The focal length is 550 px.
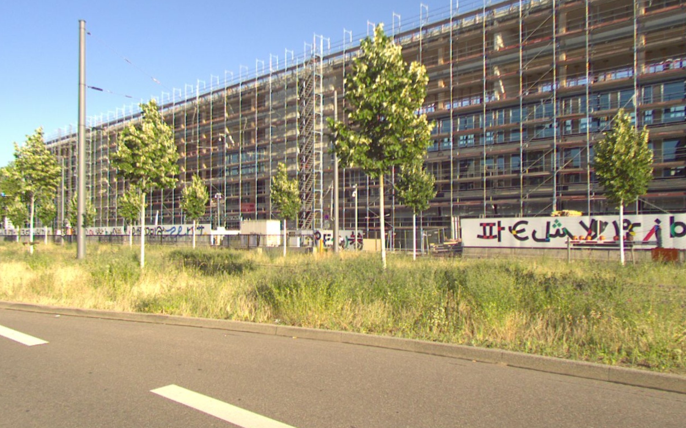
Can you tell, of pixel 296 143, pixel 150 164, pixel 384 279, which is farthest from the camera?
pixel 296 143

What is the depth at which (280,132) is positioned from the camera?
65.4m

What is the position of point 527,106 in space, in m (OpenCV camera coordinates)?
(15.00, -8.56, 46.08)

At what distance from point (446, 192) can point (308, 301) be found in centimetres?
4370

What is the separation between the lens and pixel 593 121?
43.8 metres

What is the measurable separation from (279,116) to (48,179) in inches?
1667

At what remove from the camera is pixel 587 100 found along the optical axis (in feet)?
135

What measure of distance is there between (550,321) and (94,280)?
9.86m

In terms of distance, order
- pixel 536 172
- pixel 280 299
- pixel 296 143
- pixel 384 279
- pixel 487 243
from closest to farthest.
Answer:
pixel 280 299, pixel 384 279, pixel 487 243, pixel 536 172, pixel 296 143

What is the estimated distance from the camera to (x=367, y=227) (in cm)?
6681

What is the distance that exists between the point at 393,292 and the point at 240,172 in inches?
2490

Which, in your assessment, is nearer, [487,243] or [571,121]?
[487,243]

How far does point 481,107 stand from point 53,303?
42.2 metres

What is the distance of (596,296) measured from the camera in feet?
26.0

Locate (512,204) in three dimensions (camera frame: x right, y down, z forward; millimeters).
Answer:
(13617, -784, 45293)

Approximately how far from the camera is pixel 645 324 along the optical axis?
6.70m

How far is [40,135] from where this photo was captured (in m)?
24.3

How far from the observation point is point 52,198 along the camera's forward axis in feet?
78.6

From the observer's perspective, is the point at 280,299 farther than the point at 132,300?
No

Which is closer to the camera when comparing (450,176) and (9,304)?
(9,304)

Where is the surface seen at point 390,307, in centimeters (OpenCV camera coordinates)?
(72, 141, 850)

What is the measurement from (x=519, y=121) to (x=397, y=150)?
35897mm

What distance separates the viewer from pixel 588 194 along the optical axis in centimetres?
4090
